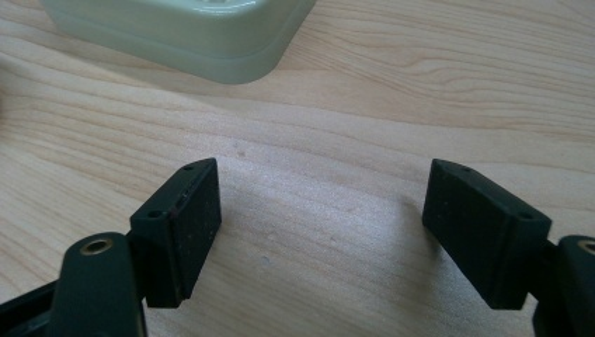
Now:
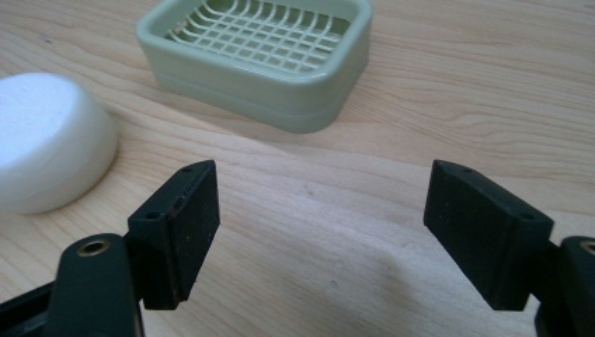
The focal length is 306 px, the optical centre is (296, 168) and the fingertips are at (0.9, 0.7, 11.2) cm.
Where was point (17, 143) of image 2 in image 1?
out of view
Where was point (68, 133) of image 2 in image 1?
out of view
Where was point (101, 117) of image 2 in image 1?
out of view
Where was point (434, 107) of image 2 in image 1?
[389, 52]
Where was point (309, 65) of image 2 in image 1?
out of view
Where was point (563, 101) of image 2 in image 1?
[528, 45]
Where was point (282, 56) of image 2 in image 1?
out of view
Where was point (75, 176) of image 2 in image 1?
out of view
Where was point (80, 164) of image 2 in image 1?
out of view
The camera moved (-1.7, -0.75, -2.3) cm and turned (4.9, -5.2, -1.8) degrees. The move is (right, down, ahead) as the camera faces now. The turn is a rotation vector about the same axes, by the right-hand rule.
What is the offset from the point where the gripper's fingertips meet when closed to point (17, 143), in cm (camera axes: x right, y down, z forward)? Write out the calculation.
Match in image 1: out of view, so can't triangulate
Depth by eye ~ 12.3 cm
Right of the camera = (x - centre x) * depth / focal length = (17 - 296) * 12.3 / 306 = -11.2 cm
Down from the camera = (y - centre y) * depth / focal length = (143 - 168) * 12.3 / 306 = -1.0 cm
From the fingertips = (right, down, depth) - fingertips = (-11.2, -1.0, 12.3) - (0.9, 0.7, 11.2) = (-12.1, -1.7, 1.1) cm
Is that point where the fingertips would close? no
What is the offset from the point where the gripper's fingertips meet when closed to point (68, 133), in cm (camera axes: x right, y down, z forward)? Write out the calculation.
Match in image 1: out of view, so can't triangulate
Depth by eye ~ 12.9 cm
Right of the camera = (x - centre x) * depth / focal length = (68 - 296) * 12.9 / 306 = -9.6 cm
Down from the camera = (y - centre y) * depth / focal length = (133 - 168) * 12.9 / 306 = -1.5 cm
From the fingertips = (right, down, depth) - fingertips = (-9.6, -1.5, 12.9) - (0.9, 0.7, 11.2) = (-10.5, -2.2, 1.7) cm
Is that point where the fingertips would close? no
